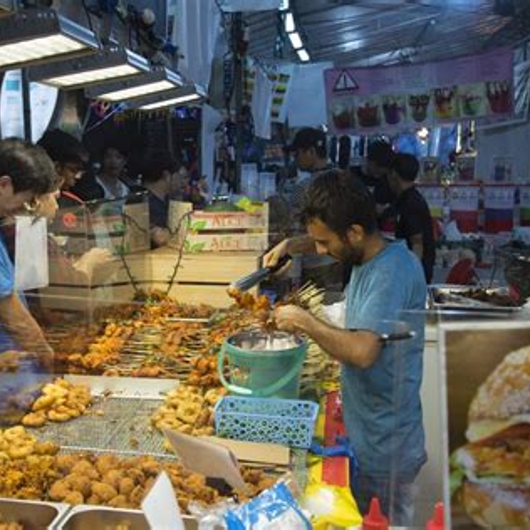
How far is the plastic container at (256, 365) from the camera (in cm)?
294.5
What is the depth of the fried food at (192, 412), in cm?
297.9
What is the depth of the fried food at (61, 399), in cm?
309.2
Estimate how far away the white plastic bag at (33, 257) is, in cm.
336.6
